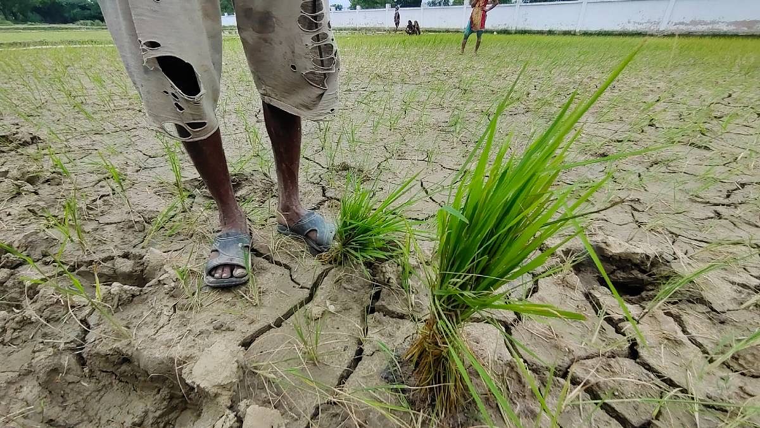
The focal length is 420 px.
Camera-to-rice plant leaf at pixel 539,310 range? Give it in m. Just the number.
0.468
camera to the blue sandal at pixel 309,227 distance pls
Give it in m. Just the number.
0.878
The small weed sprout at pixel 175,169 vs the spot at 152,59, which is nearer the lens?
spot at 152,59
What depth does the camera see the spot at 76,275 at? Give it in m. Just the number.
0.795
